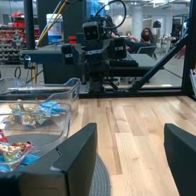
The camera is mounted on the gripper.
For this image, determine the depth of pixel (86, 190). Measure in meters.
0.08
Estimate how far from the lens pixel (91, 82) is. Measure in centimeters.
67
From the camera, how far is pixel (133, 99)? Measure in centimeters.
58
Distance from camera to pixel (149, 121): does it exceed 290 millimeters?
Yes.
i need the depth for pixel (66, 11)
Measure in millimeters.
1379
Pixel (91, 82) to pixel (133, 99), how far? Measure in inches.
6
